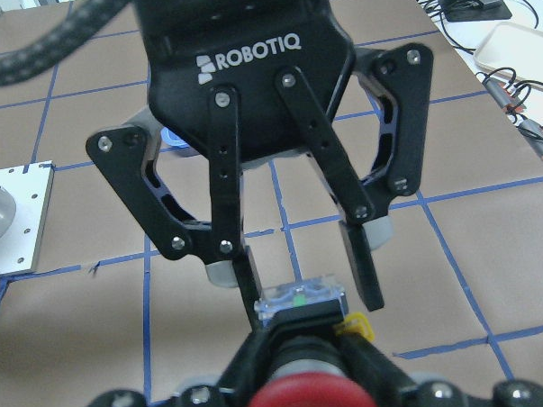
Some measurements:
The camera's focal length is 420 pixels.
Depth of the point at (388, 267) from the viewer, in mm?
About 654 mm from the camera.
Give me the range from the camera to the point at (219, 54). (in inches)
About 7.1 in from the camera.
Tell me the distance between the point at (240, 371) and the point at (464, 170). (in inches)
29.5 in or so.
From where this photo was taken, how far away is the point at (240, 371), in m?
Looks like 0.123 m.
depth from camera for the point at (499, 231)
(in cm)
The depth is 68.8 cm.
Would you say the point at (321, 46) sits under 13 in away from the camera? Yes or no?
yes
